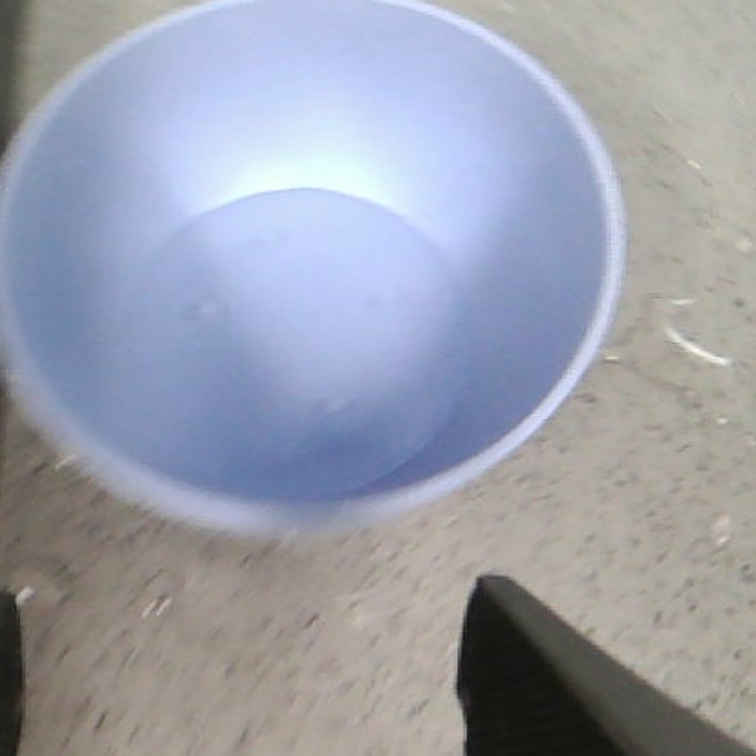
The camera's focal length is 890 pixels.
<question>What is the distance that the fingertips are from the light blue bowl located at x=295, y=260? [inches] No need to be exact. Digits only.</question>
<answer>7</answer>
